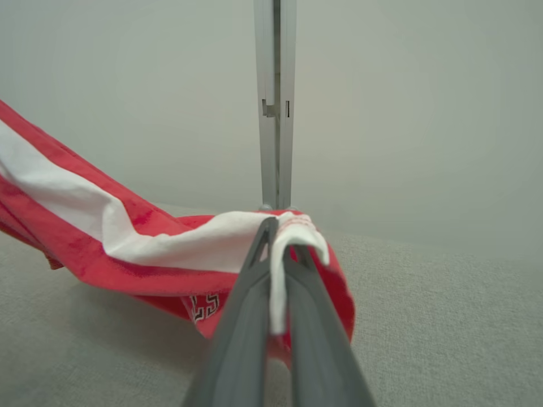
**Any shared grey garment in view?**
No

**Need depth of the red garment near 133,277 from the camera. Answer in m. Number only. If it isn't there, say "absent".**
0.147

